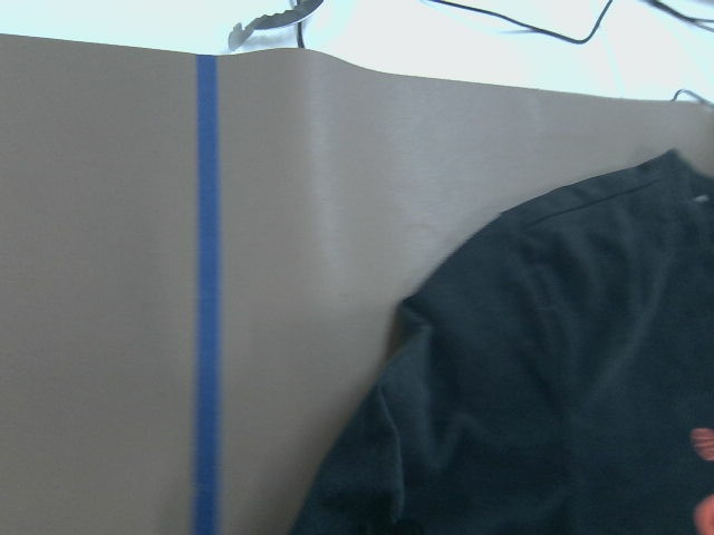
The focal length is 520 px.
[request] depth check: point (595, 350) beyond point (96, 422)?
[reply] yes
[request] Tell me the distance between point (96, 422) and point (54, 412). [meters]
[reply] 0.016
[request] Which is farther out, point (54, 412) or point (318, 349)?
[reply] point (318, 349)
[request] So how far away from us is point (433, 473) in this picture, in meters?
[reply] 0.230
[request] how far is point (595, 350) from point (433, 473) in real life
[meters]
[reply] 0.115
